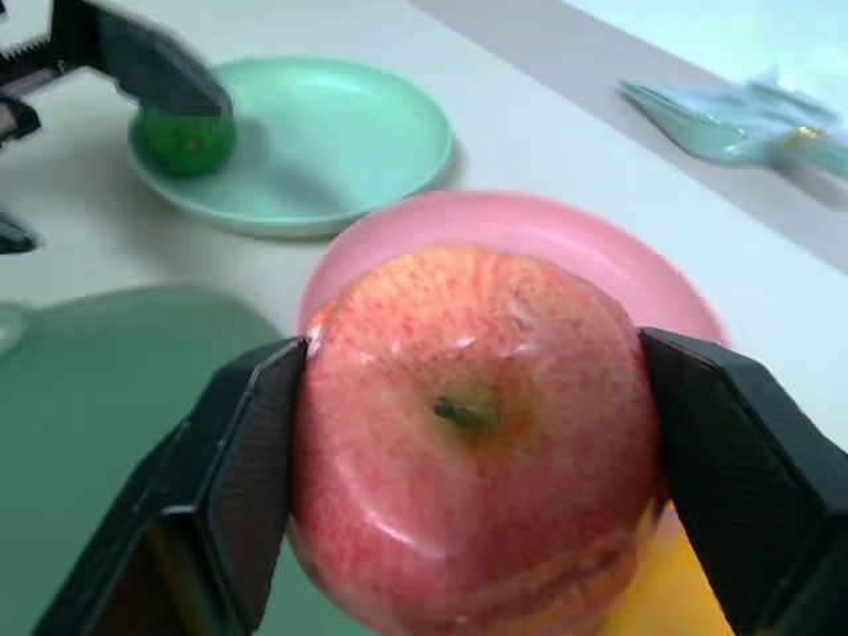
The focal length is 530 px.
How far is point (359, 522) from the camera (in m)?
0.073
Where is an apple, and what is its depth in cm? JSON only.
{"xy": [472, 432], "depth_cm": 8.2}
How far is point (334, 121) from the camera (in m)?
0.368
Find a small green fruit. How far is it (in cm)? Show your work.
Location: (184, 139)
Opposite edges: (130, 138), (231, 151)
Size in the image = √((231 - 130)² + (151 - 138)²) = 102 px
Physical size ≈ 5.5 cm
Depth = focal length · physical size / size in the image = 530 · 5.5 / 102 = 28.6 cm
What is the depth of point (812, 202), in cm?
39.1
